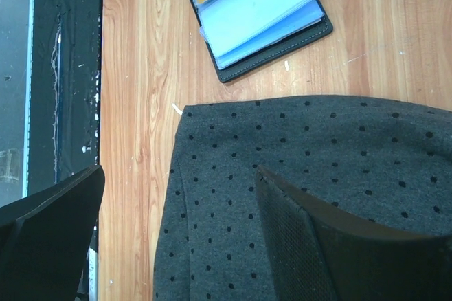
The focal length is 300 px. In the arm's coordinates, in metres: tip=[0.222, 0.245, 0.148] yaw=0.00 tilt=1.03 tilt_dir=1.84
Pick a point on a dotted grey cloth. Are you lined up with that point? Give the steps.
Dotted grey cloth: at (381, 154)
Spot straight below the gripper: (235, 170)
Error right in the image ≈ 0.109 m
Error up in the image ≈ 0.012 m
Image right, in the arm's axes = (cos(yaw), sin(yaw)) = (cos(0.00), sin(0.00)) = (1.000, 0.000)
Image up, in the arm's axes = (-sin(yaw), cos(yaw)) = (0.000, 1.000)
Move = error right · image right + error up · image up = 0.109 · (1.000, 0.000) + 0.012 · (0.000, 1.000) = (0.109, 0.012) m
New position = tip + move = (0.222, 0.245) + (0.109, 0.012) = (0.331, 0.257) m
Length of the move = √(0.109² + 0.012²) = 0.110 m
Lined up (within 0.02 m)? 0.110 ≥ 0.02, so no
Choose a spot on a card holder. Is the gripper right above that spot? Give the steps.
Card holder: at (314, 32)
Spot straight below the gripper: (235, 170)
Error right in the image ≈ 0.067 m
Error up in the image ≈ 0.114 m
Image right, in the arm's axes = (cos(yaw), sin(yaw)) = (cos(0.00), sin(0.00)) = (1.000, 0.000)
Image up, in the arm's axes = (-sin(yaw), cos(yaw)) = (0.000, 1.000)
Move = error right · image right + error up · image up = 0.067 · (1.000, 0.000) + 0.114 · (0.000, 1.000) = (0.067, 0.114) m
New position = tip + move = (0.222, 0.245) + (0.067, 0.114) = (0.289, 0.359) m
Length of the move = √(0.067² + 0.114²) = 0.132 m
Lined up (within 0.02 m)? 0.132 ≥ 0.02, so no
